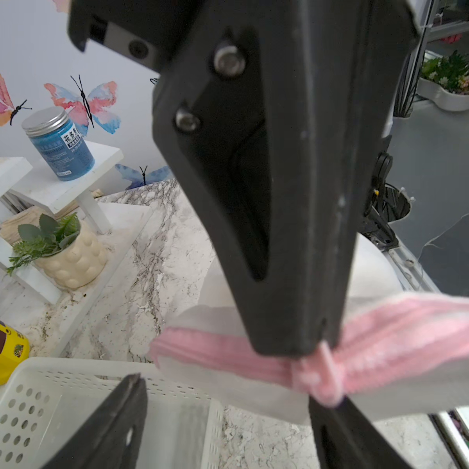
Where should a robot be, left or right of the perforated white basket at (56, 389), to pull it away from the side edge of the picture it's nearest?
Right.
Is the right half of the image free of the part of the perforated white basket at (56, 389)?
Yes.
